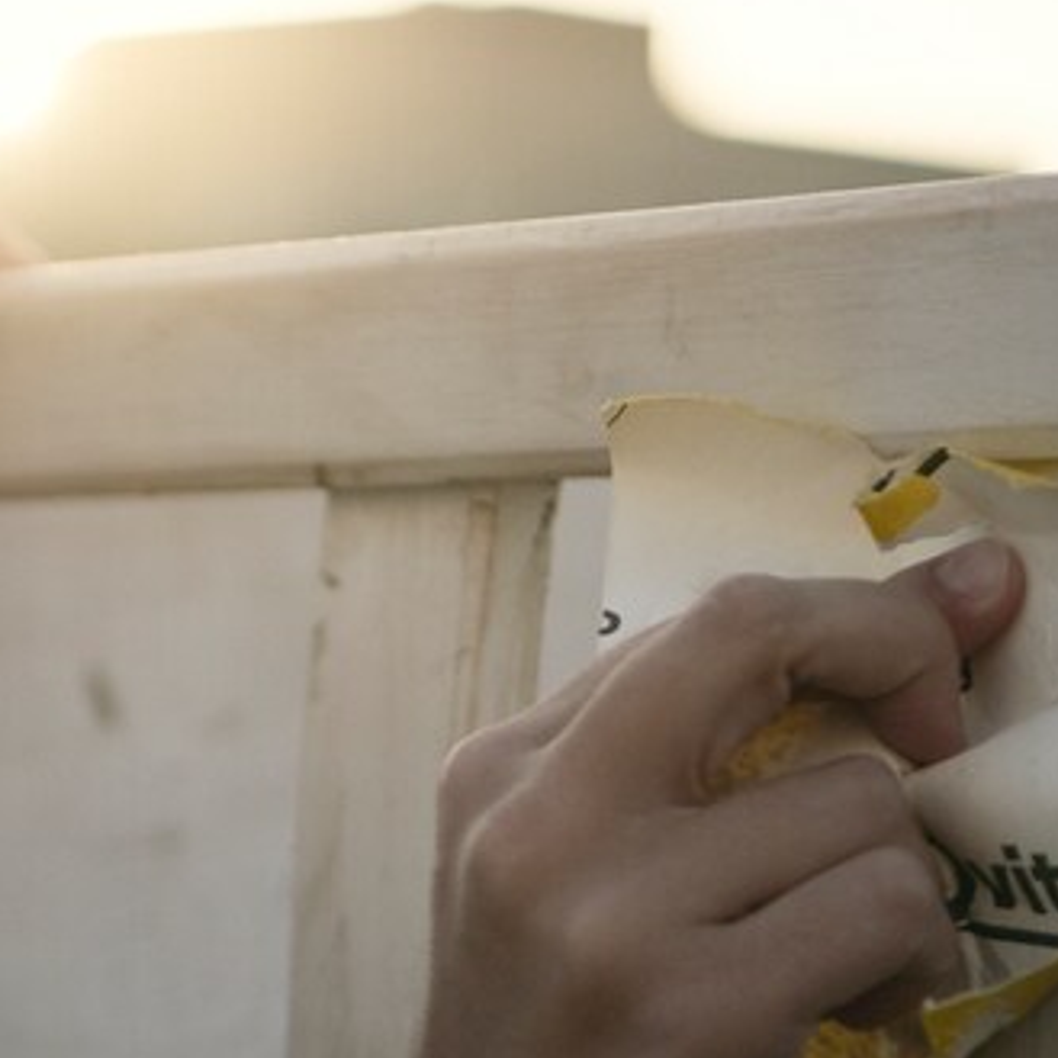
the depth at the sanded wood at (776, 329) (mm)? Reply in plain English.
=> As far as I can tell, the sanded wood at (776, 329) is 977 millimetres from the camera.
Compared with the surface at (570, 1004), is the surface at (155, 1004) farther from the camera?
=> yes
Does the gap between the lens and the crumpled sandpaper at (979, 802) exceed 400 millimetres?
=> yes
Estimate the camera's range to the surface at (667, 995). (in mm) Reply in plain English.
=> The image puts the surface at (667, 995) at a depth of 860 millimetres.
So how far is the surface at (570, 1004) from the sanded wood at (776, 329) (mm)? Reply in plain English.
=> Taking depth into account, the surface at (570, 1004) and the sanded wood at (776, 329) are 175 millimetres apart.
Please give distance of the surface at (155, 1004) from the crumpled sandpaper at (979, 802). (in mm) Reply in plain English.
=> The vector from the surface at (155, 1004) to the crumpled sandpaper at (979, 802) has a length of 491 millimetres.
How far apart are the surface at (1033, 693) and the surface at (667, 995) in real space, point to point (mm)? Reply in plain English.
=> The distance separating the surface at (1033, 693) and the surface at (667, 995) is roughly 115 millimetres.
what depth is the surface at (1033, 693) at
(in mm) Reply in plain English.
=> The distance between the lens and the surface at (1033, 693) is 937 millimetres.
